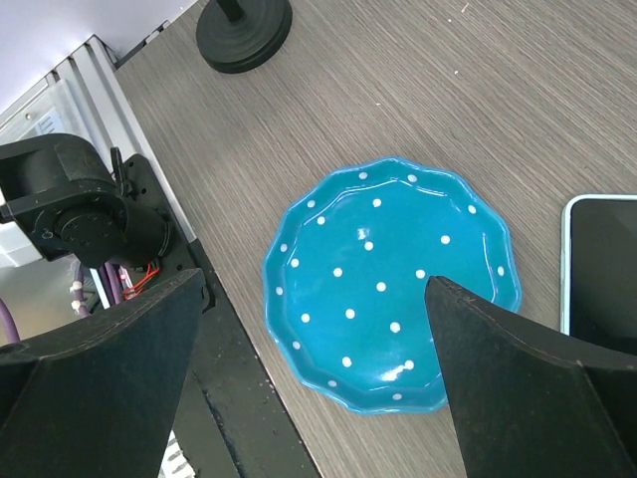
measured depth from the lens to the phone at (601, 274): 10.5 in.
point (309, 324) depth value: 12.6 in.
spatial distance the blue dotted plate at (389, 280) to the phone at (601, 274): 5.7 in.
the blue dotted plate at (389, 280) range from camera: 12.2 in.
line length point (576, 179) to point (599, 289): 3.3 in.
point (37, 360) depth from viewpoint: 2.5 in.
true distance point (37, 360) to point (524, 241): 12.1 in.
